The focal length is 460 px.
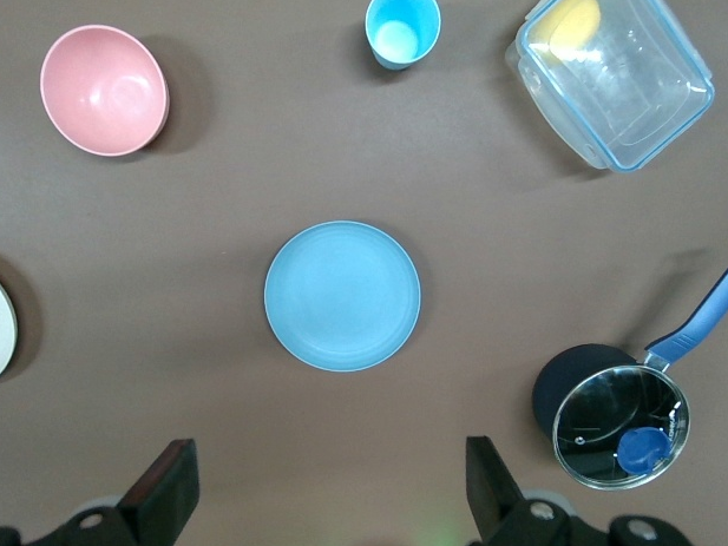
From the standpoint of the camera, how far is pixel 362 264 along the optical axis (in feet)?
1.971

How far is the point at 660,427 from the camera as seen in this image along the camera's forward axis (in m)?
0.552

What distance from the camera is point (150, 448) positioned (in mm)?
652

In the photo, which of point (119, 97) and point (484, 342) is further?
point (484, 342)

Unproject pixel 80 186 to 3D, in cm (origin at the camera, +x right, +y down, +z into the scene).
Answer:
(-36.2, -11.0, 57.9)

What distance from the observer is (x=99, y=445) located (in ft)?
2.139

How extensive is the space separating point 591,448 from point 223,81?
0.639 metres

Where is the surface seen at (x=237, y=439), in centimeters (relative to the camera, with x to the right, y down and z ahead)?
(-18.2, 24.0, 65.2)

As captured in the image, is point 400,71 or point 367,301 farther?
point 367,301

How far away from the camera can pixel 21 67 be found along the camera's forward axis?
0.550 meters

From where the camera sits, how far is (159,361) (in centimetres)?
62.8

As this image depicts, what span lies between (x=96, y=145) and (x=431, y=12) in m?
0.413

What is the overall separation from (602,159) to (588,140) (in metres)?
0.030

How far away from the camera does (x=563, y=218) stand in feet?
1.944

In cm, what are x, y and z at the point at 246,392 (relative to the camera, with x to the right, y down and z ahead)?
(-16.6, 16.7, 63.8)

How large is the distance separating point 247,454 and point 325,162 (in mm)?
429

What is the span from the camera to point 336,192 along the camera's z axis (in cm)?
58.5

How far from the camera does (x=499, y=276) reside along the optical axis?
608mm

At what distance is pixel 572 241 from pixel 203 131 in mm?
494

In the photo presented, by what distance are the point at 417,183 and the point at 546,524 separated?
20.23 inches

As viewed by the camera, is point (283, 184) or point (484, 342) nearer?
point (283, 184)
